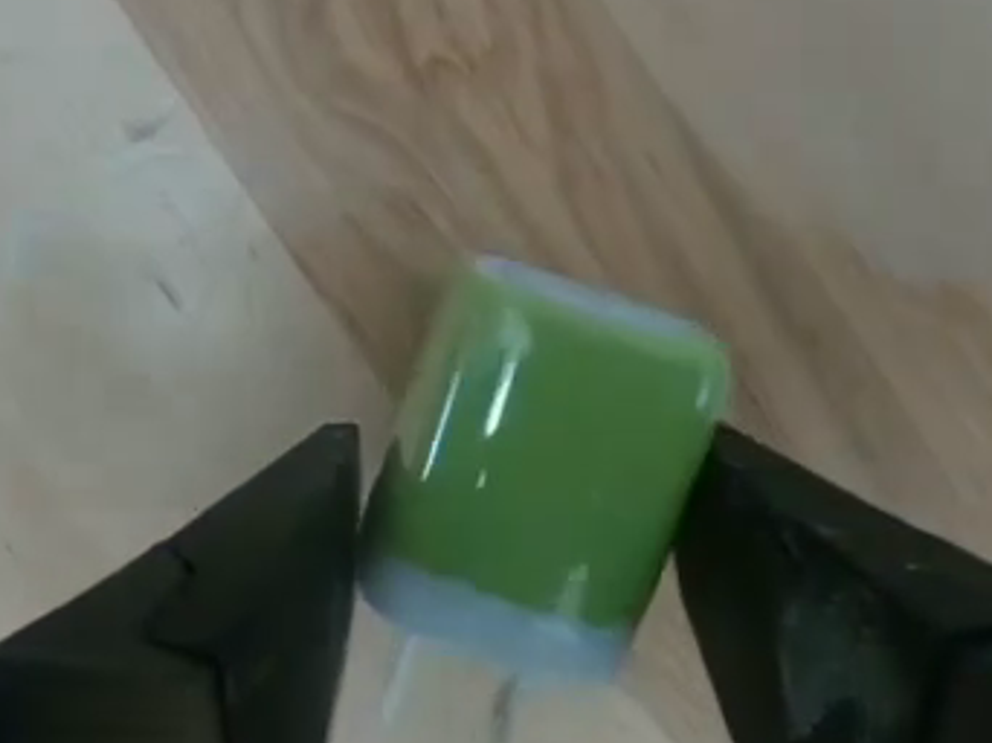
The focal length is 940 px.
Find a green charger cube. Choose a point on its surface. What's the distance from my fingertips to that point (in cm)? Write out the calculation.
Where the fingertips would meet: at (522, 464), depth: about 11.0 cm
Green charger cube: at (561, 407), depth: about 8.9 cm
Ahead = object depth - fingertip depth = 8.9 - 11.0 = -2.1 cm
Right of the fingertips: about 0.2 cm
Down from the fingertips: about -0.9 cm
Total distance = sqrt(ahead^2 + right^2 + down^2) = sqrt((-2.1)^2 + 0.2^2 + (-0.9)^2) = 2.3 cm
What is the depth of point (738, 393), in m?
0.11
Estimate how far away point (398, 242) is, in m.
0.11
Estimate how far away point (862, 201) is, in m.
0.11
